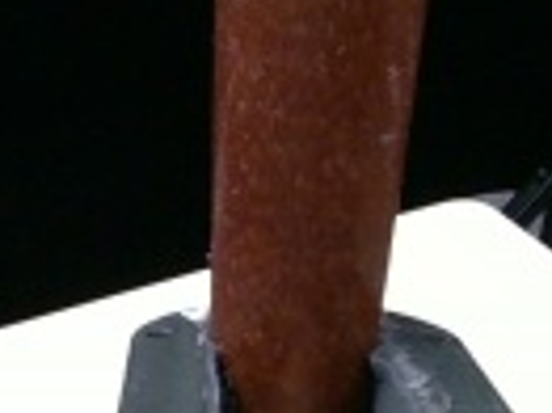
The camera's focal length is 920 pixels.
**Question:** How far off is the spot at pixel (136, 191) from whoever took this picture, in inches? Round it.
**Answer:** Around 40 inches.

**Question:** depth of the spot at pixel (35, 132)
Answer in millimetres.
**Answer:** Around 927 millimetres.

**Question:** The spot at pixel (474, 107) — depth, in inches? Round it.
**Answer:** Around 51 inches.

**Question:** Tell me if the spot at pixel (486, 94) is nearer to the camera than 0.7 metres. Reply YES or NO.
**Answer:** NO.

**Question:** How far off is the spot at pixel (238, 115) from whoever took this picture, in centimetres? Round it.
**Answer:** Around 8 centimetres.

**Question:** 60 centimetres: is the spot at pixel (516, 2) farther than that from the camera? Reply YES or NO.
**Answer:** YES.

